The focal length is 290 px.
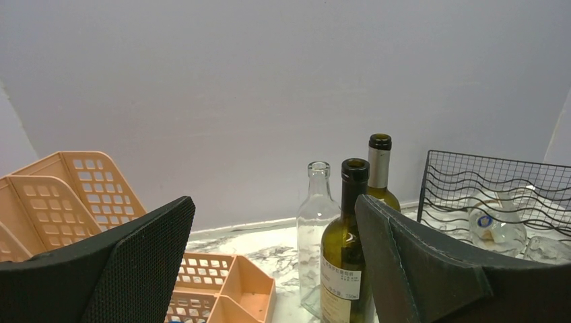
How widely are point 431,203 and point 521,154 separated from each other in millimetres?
289

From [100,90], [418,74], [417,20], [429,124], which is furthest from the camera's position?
[429,124]

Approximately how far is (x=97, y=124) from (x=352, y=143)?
52.5cm

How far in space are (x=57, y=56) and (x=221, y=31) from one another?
0.934 ft

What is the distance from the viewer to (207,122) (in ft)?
1.928

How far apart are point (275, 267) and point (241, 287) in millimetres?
91

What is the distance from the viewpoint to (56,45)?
489 millimetres

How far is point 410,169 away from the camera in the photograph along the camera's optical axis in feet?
2.367

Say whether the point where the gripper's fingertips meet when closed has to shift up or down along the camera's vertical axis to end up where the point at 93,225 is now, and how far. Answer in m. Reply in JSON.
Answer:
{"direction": "down", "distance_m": 0.061}

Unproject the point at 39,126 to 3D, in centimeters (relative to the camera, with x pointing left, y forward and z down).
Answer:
(46.8, 54.2, -7.2)

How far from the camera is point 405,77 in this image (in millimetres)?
614

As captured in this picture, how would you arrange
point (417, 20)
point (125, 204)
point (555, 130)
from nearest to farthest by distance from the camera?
point (125, 204), point (417, 20), point (555, 130)

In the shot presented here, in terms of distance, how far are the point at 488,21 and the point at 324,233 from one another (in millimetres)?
579

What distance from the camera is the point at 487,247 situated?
56.3cm

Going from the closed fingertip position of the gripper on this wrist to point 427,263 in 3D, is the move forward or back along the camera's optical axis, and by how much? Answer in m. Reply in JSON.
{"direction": "back", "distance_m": 0.072}

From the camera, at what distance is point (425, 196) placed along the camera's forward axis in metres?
0.755

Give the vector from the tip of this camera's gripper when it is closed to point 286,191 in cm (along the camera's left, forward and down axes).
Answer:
(-0.3, 54.2, 4.4)

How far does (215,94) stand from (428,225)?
1.789 ft

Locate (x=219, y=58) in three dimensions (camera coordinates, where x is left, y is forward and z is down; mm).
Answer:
(127, 539, -197)

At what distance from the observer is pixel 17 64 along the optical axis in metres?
0.493

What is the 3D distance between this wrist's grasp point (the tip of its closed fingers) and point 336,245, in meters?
0.205

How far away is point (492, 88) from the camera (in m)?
0.660

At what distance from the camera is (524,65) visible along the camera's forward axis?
649 mm

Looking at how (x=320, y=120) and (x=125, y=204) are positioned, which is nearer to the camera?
(x=125, y=204)

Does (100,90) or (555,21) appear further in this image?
(555,21)

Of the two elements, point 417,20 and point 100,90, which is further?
point 417,20

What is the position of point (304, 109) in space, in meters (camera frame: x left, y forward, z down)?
(-0.034, 0.608, -0.116)
